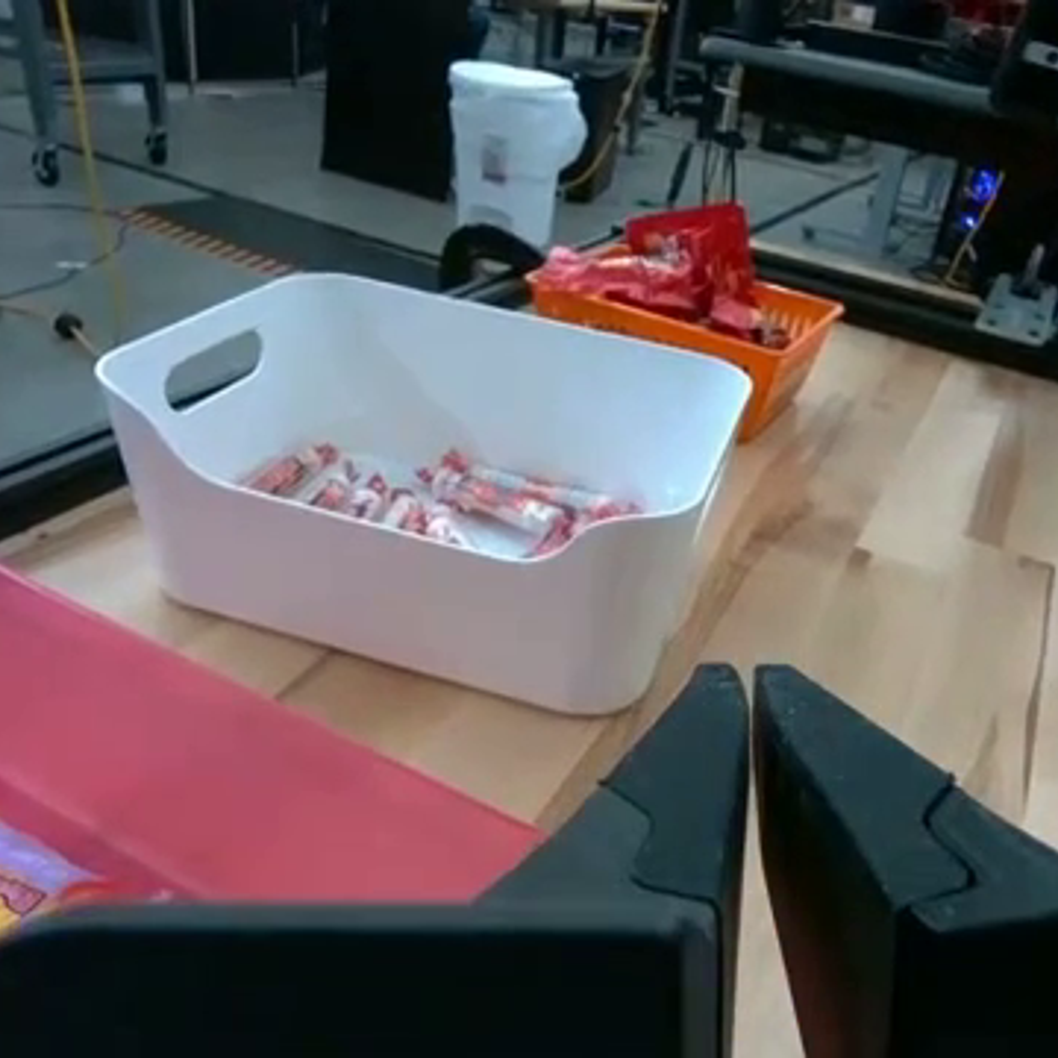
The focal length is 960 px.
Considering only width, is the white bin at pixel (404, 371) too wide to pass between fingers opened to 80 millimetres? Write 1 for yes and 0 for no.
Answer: 1
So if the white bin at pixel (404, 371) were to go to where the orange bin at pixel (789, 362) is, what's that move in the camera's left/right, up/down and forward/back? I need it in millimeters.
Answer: right 174 millimetres, up 18 millimetres, forward 81 millimetres
